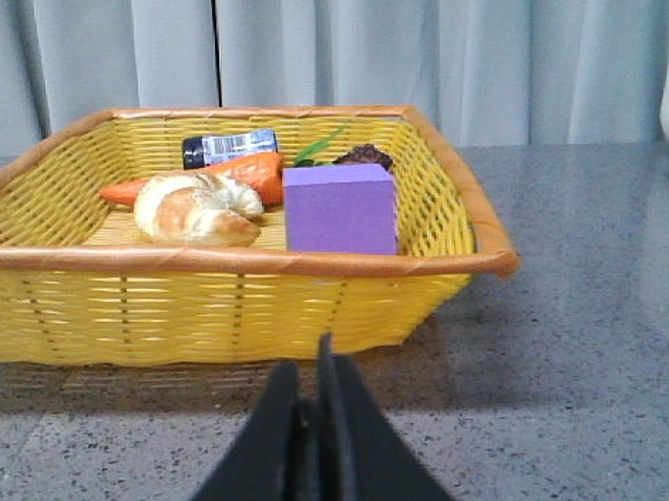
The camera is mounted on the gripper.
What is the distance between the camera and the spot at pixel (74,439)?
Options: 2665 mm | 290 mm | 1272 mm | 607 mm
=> 290 mm
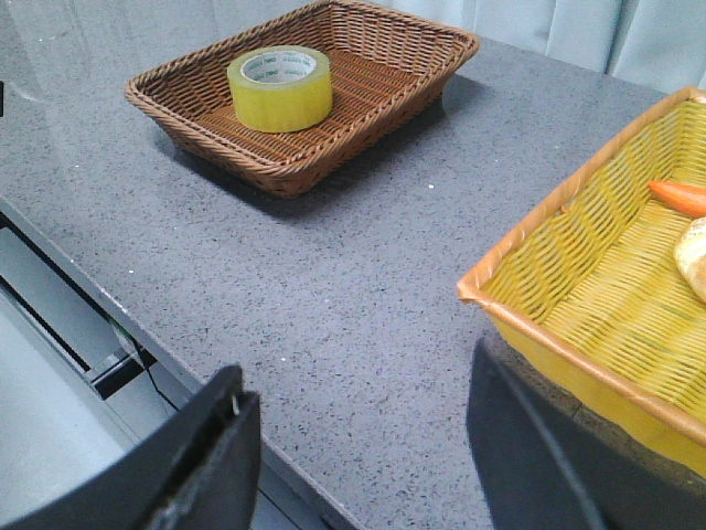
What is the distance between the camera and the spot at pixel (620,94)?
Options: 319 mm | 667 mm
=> 667 mm
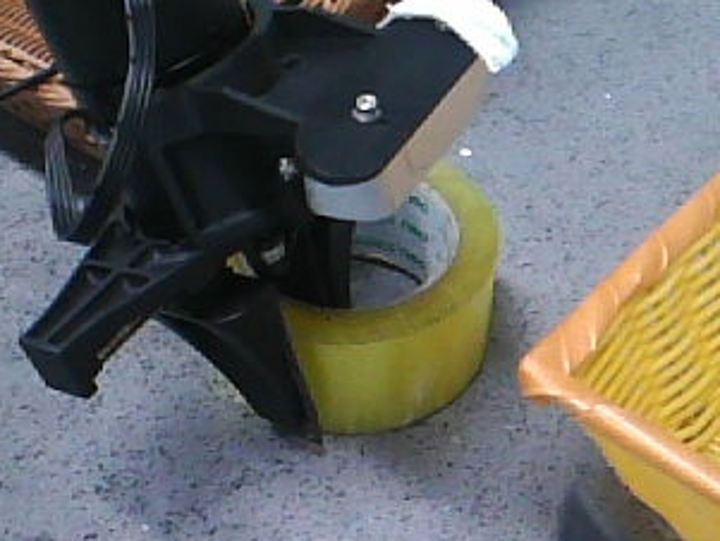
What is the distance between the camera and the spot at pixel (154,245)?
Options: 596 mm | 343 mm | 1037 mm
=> 343 mm
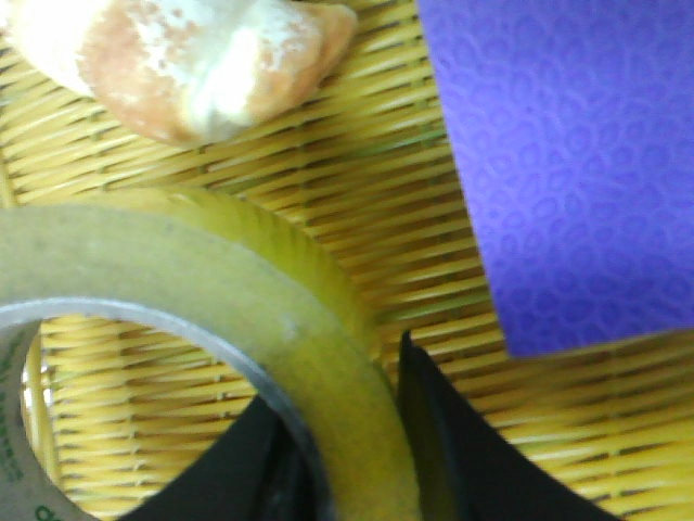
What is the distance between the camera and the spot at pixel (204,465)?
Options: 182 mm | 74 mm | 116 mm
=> 74 mm
